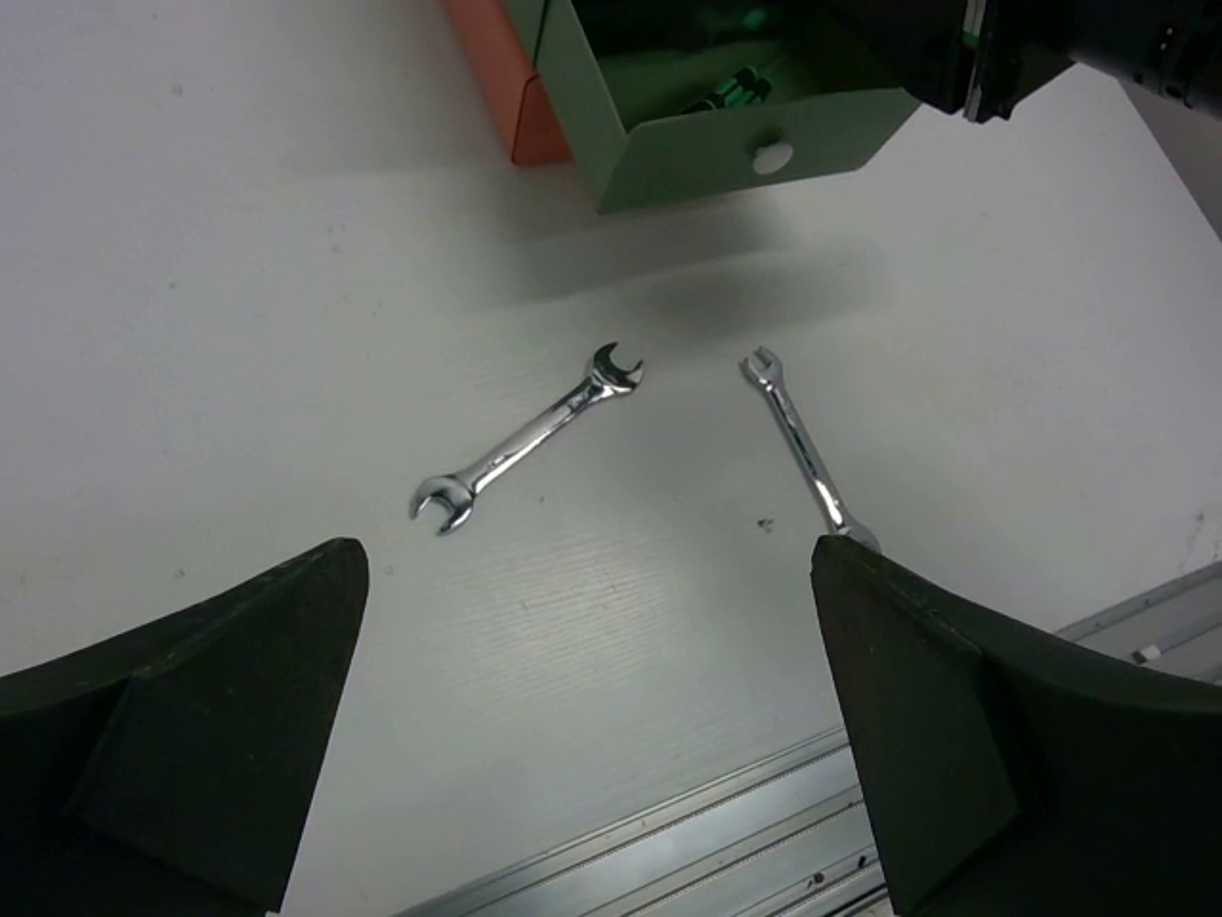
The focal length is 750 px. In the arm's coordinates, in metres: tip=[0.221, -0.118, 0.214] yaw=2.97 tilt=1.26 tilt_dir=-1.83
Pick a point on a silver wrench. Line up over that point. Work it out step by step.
Silver wrench: at (604, 383)
Spot straight below the gripper: (484, 667)
Gap right in the image ≈ 0.057 m
Gap up in the image ≈ 0.156 m
Image right, in the arm's axes = (cos(yaw), sin(yaw)) = (cos(2.97), sin(2.97)) = (-0.985, 0.171)
Image up, in the arm's axes = (-sin(yaw), cos(yaw)) = (-0.171, -0.985)
Move = gap right · image right + gap up · image up = 0.057 · (-0.985, 0.171) + 0.156 · (-0.171, -0.985) = (-0.083, -0.144) m
Goal = tip + move = (0.221, -0.118) + (-0.083, -0.144) = (0.138, -0.262) m
Length of the move = √((-0.083)² + (-0.144)²) = 0.166 m
Lined up before the move (within 0.02 m)? 0.166 ≥ 0.02, so no
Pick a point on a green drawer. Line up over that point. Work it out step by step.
Green drawer: at (837, 106)
Spot straight below the gripper: (484, 667)
Gap right in the image ≈ 0.144 m
Gap up in the image ≈ 0.257 m
Image right, in the arm's axes = (cos(yaw), sin(yaw)) = (cos(2.97), sin(2.97)) = (-0.985, 0.171)
Image up, in the arm's axes = (-sin(yaw), cos(yaw)) = (-0.171, -0.985)
Move = gap right · image right + gap up · image up = 0.144 · (-0.985, 0.171) + 0.257 · (-0.171, -0.985) = (-0.186, -0.229) m
Goal = tip + move = (0.221, -0.118) + (-0.186, -0.229) = (0.035, -0.347) m
Length of the move = √((-0.186)² + (-0.229)²) = 0.295 m
Lined up before the move (within 0.02 m)? 0.295 ≥ 0.02, so no
